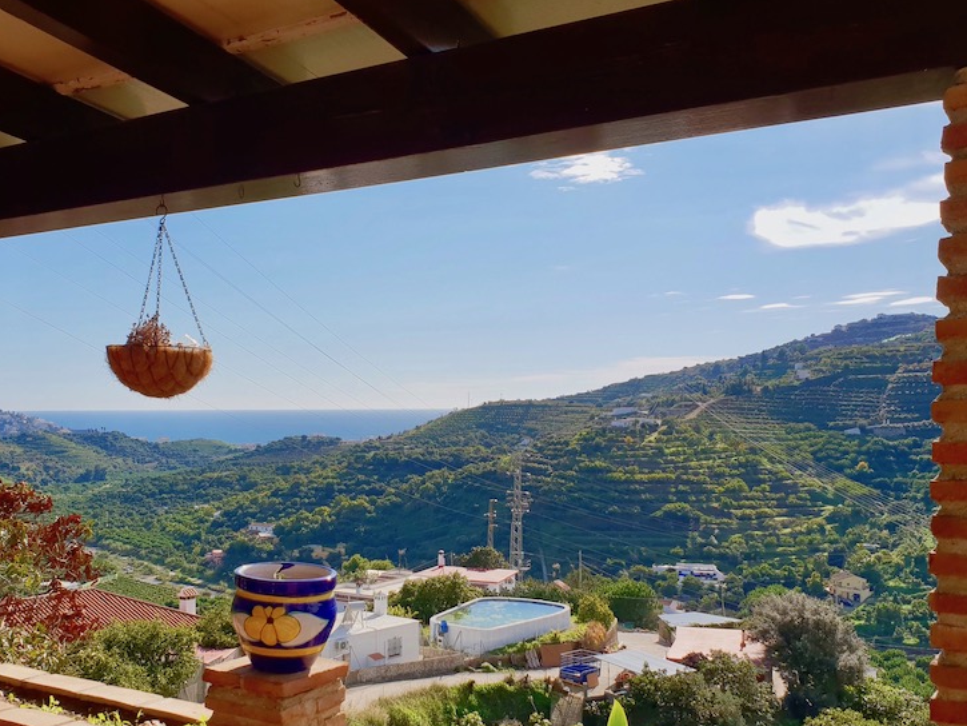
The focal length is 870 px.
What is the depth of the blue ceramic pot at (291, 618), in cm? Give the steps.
Edges: (284, 562), (284, 675)
Real span: about 31.6 cm
Span in pixels = 675 - 562 = 113 px
Depth = focal length * real span / span in pixels = 870 * 31.6 / 113 = 243.3 cm
